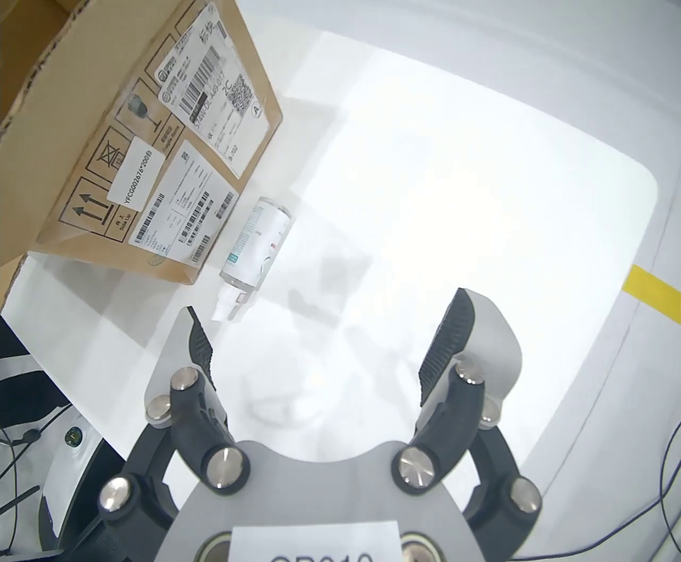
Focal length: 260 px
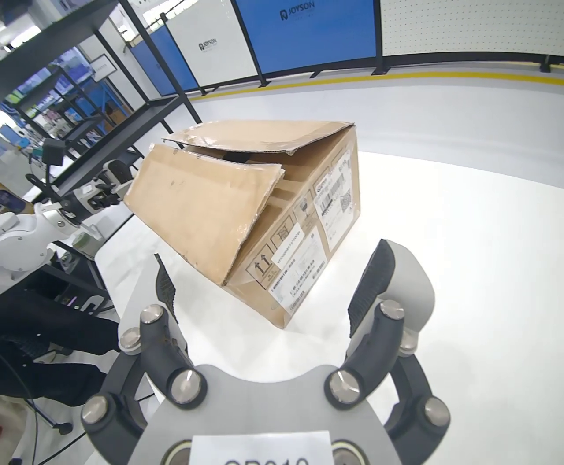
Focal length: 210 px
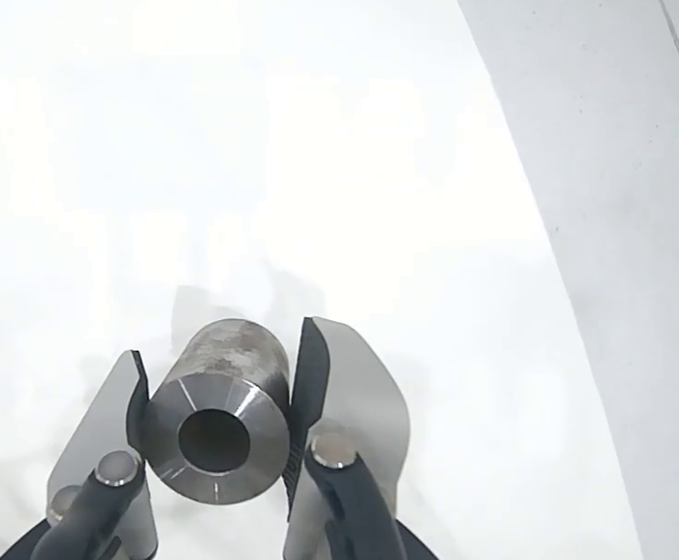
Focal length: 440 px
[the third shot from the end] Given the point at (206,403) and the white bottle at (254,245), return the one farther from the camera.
The white bottle at (254,245).
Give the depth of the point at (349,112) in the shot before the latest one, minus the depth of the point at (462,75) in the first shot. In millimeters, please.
1340 mm.
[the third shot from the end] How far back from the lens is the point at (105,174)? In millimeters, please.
Approximately 169 mm.
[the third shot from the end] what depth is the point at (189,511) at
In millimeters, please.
Approximately 50 mm.
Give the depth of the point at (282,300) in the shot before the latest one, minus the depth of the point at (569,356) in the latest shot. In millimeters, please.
108 mm.
